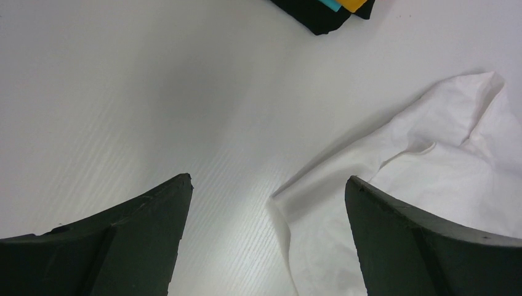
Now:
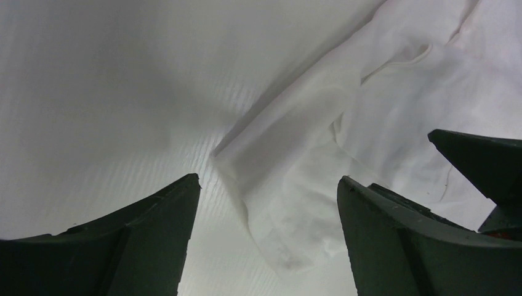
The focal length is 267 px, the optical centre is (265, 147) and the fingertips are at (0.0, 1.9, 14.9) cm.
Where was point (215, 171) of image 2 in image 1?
[271, 208]
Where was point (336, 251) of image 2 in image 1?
out of view
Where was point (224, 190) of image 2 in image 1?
[275, 224]
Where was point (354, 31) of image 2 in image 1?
[377, 128]
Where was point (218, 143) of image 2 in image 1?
[276, 189]
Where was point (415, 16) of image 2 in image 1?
[425, 123]
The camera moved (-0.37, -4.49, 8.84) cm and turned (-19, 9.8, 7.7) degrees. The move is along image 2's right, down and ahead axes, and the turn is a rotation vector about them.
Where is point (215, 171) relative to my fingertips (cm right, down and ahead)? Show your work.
Match in image 1: (271, 208)
Lens distortion: small
Corrected for the turn = (271, 208) rotated by (19, -9.8, -7.7) degrees = (227, 120)
Parallax in y = 120 - 171 = -51 px
Pixels from centre = 120 - 147 = -27 px
Depth = (focal length · move down - pixels from centre · move ahead) / parallax = (267 · (-4.49) - (-27) · 8.84) / (-51) = (-1198.83 - (-238.68)) / (-51) = -960.15 / (-51) = 18.8 cm
Right of the camera = (x - centre x) · depth / focal length = (215 - 265) · 18.8 / 267 = -3.5 cm
Down from the camera = (y - centre y) · depth / focal length = (171 - 147) · 18.8 / 267 = 1.7 cm
From the fingertips = (right, down, depth) - fingertips = (-3.5, 1.7, 18.8) - (0.0, 1.9, 14.9) = (-3.5, -0.2, 3.9) cm
If I closed now, would that point be between the fingertips? no
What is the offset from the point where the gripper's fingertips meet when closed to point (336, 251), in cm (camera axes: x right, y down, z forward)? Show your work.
Match in image 1: out of view, so can't triangulate
Estimated depth ≈ 28.9 cm
Right of the camera = (x - centre x) · depth / focal length = (336 - 265) · 28.9 / 267 = 7.7 cm
Down from the camera = (y - centre y) · depth / focal length = (251 - 147) · 28.9 / 267 = 11.3 cm
From the fingertips = (right, down, depth) - fingertips = (7.7, 11.3, 28.9) - (0.0, 1.9, 14.9) = (7.7, 9.4, 14.0) cm
If I closed now, would that point be between the fingertips? no
